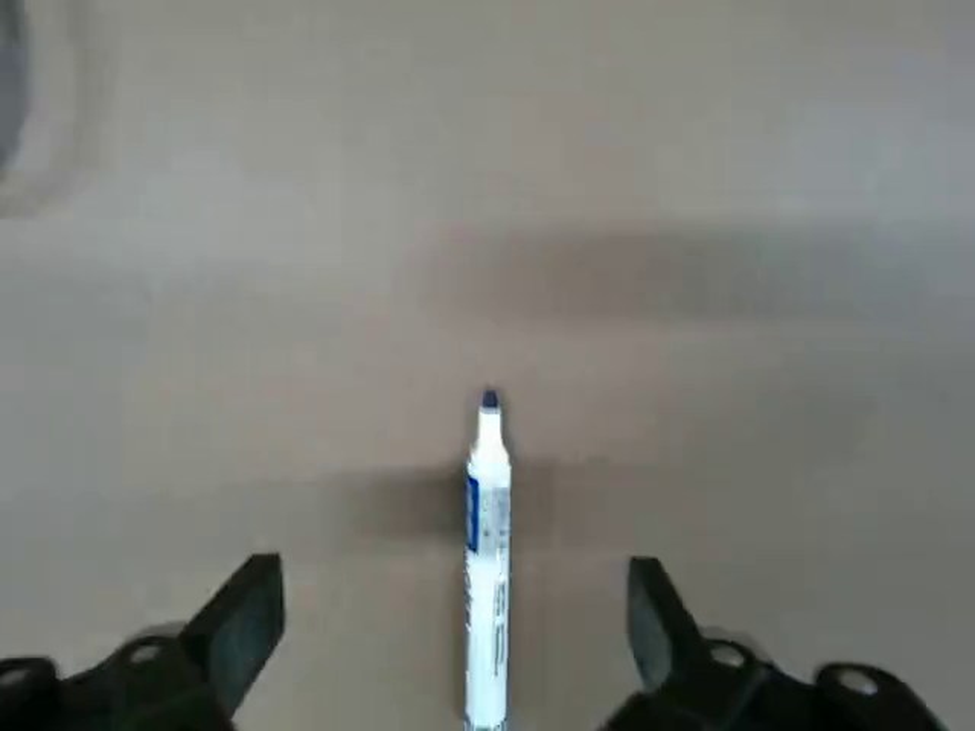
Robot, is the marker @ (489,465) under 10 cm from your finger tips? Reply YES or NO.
YES
